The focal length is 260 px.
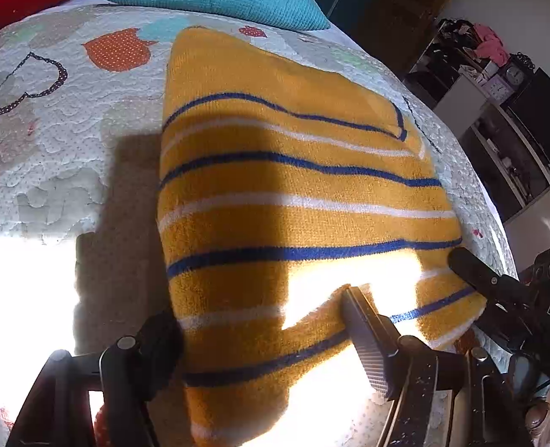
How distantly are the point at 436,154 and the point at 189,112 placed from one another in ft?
1.131

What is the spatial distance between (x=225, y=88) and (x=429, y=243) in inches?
6.10

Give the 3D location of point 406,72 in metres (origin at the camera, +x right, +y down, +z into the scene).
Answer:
(1.196, -1.356, 1.804)

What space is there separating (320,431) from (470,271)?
0.465 ft

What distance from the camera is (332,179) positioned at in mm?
123

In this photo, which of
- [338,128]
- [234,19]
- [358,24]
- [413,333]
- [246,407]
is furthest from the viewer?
[358,24]

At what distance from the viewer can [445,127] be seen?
0.370 meters

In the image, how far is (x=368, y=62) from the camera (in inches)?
17.91

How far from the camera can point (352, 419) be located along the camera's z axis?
106mm

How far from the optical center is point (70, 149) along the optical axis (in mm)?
129

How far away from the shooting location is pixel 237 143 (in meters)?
0.106

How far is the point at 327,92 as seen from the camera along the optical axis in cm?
16.4

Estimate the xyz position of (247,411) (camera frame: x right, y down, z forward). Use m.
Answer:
(-0.009, 0.065, 0.071)

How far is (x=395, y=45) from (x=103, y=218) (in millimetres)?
2770

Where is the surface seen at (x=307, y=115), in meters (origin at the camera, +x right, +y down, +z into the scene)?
(0.019, -0.064, 0.142)

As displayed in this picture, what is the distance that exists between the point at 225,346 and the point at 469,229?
12.17 inches

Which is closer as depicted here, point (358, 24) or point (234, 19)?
point (234, 19)

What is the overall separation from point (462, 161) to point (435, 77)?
1.829 m

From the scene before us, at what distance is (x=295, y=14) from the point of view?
34.2 cm

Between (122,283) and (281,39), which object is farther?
(281,39)

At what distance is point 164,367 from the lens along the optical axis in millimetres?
72

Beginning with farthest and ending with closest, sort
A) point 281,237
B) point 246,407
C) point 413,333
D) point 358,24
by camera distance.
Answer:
point 358,24, point 413,333, point 281,237, point 246,407
